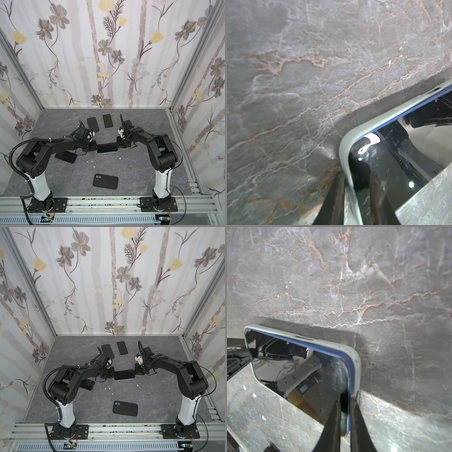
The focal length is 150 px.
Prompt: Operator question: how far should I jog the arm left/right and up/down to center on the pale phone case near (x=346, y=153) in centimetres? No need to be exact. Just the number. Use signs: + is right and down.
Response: [-1, -2]

